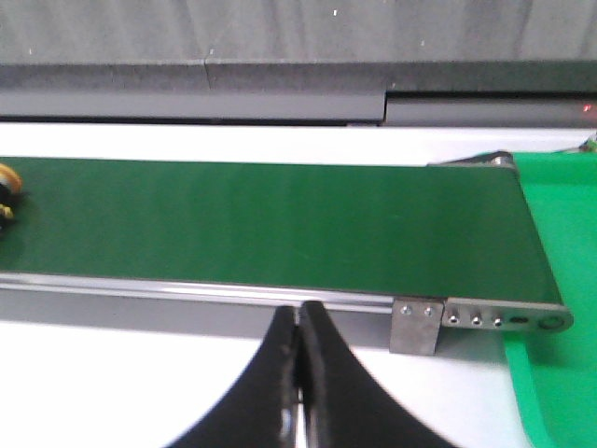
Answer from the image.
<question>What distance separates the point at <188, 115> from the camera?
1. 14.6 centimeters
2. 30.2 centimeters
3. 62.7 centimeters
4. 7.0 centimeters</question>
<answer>3</answer>
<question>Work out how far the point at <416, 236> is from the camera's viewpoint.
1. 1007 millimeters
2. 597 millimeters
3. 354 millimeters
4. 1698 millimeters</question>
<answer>3</answer>
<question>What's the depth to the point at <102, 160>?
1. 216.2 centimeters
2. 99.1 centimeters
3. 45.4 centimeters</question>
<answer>3</answer>
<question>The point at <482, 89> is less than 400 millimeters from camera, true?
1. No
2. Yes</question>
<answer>1</answer>
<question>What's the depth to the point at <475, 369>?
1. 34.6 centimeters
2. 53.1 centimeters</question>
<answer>1</answer>
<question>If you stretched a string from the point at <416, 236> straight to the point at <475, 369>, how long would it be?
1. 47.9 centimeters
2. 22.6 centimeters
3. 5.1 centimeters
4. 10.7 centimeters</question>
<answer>4</answer>
